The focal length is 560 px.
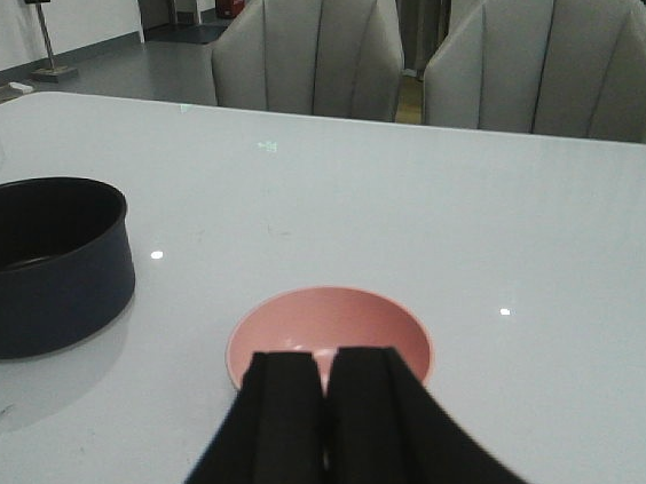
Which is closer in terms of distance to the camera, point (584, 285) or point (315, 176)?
point (584, 285)

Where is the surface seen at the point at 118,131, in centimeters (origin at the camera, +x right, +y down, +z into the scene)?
(-32.9, -17.9, 90.3)

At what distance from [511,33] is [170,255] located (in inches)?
37.95

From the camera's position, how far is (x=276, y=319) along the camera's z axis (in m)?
0.410

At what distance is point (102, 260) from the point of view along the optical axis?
44.3 centimetres

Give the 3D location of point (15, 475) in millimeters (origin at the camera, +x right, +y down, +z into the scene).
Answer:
(-192, 146, 351)

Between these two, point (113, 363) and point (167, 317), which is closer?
point (113, 363)

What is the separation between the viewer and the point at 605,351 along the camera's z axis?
1.479ft

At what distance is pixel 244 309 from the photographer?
1.627 ft

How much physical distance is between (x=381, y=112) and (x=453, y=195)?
2.111 ft

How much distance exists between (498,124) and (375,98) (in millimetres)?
282

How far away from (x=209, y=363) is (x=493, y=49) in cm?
103.5

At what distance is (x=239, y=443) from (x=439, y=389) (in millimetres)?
353

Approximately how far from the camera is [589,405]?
0.402m

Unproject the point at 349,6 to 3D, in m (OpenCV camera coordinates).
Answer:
(0.063, -0.557, 1.337)

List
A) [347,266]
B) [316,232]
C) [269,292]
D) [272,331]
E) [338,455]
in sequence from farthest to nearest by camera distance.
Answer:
1. [316,232]
2. [347,266]
3. [269,292]
4. [272,331]
5. [338,455]

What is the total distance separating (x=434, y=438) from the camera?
83 mm

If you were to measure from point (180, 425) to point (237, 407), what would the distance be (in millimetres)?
320

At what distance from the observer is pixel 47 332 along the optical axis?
43.3cm

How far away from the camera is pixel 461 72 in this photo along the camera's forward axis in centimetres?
121.2

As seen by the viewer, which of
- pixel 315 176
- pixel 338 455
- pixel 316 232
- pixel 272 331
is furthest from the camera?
pixel 315 176

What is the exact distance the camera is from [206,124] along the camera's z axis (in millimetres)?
934

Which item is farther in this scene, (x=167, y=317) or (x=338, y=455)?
(x=167, y=317)
